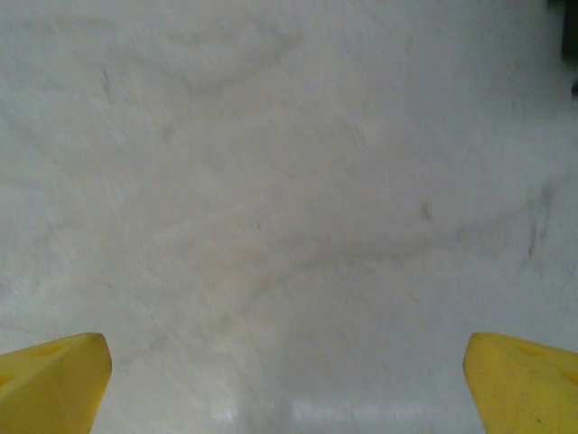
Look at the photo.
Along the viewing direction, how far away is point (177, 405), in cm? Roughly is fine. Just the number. 19
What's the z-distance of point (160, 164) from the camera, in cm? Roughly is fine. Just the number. 19
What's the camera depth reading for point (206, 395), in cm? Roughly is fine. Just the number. 19
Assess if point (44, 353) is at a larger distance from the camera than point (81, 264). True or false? False.
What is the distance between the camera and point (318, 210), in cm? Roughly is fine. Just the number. 19
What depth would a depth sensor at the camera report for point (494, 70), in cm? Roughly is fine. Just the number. 18
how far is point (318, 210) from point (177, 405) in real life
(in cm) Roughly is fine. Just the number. 13
